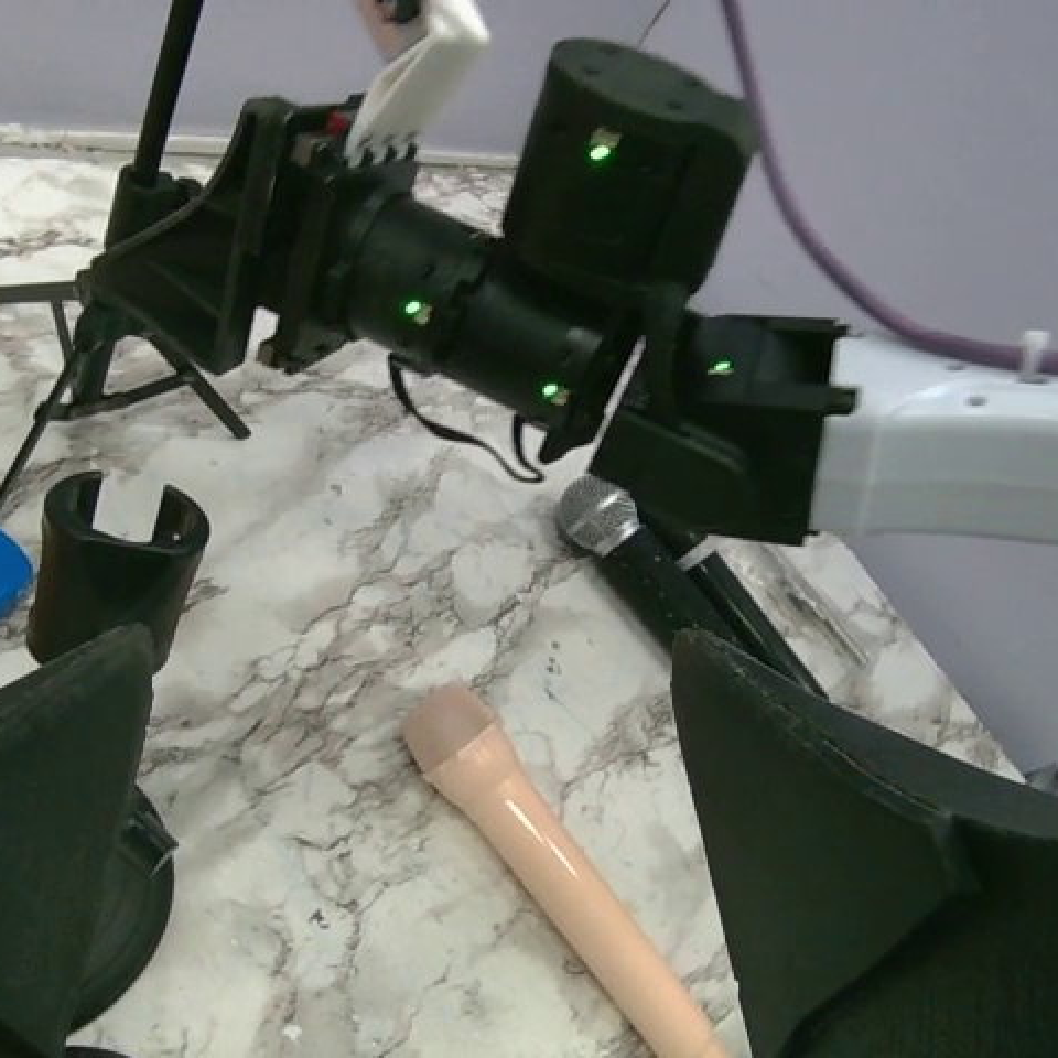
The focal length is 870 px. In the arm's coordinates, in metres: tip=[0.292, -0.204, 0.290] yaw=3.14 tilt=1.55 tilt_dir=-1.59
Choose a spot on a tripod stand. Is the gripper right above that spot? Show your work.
Tripod stand: at (146, 192)
Spot straight below the gripper: (130, 962)
Error right in the picture ≈ -0.077 m
Error up in the picture ≈ 0.254 m
Picture right, in the arm's axes = (cos(yaw), sin(yaw)) = (cos(3.14), sin(3.14)) = (-1.000, 0.002)
Picture up, in the arm's axes = (-sin(yaw), cos(yaw)) = (-0.002, -1.000)
Move = error right × picture right + error up × picture up = -0.077 × (-1.000, 0.002) + 0.254 × (-0.002, -1.000) = (0.076, -0.254) m
Target = tip + move = (0.292, -0.204) + (0.076, -0.254) = (0.368, -0.458) m
Distance to move = √(0.076² + (-0.254)²) = 0.265 m
Lined up (within 0.02 m)? 0.265 ≥ 0.02, so no
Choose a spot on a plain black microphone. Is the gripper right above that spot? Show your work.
Plain black microphone: at (598, 516)
Spot straight below the gripper: (130, 962)
Error right in the picture ≈ 0.232 m
Error up in the picture ≈ 0.285 m
Picture right, in the arm's axes = (cos(yaw), sin(yaw)) = (cos(3.14), sin(3.14)) = (-1.000, 0.002)
Picture up, in the arm's axes = (-sin(yaw), cos(yaw)) = (-0.002, -1.000)
Move = error right × picture right + error up × picture up = 0.232 × (-1.000, 0.002) + 0.285 × (-0.002, -1.000) = (-0.233, -0.285) m
Target = tip + move = (0.292, -0.204) + (-0.233, -0.285) = (0.059, -0.489) m
Distance to move = √((-0.233)² + (-0.285)²) = 0.368 m
Lined up (within 0.02 m)? 0.368 ≥ 0.02, so no
